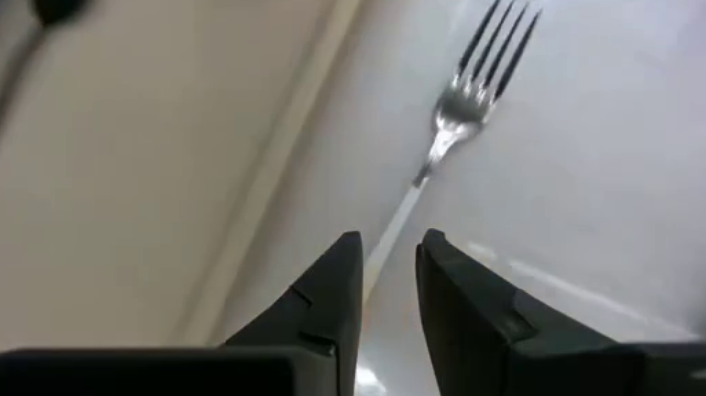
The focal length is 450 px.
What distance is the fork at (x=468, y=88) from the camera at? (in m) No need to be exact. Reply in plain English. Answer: The range from the camera to the fork at (x=468, y=88) is 0.23 meters.
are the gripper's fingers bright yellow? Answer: no, they're black.
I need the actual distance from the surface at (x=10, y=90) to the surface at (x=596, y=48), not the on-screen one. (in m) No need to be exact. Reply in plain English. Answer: The estimated distance from the surface at (x=596, y=48) to the surface at (x=10, y=90) is 0.32 meters.
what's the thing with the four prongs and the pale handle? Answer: it's a fork.
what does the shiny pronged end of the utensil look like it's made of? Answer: it looks like it's made of metal.
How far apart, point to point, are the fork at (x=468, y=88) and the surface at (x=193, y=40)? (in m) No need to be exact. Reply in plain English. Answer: The direct distance between the fork at (x=468, y=88) and the surface at (x=193, y=40) works out to 0.15 meters.
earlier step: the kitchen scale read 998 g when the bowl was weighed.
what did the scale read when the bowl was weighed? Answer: it read 998 g.
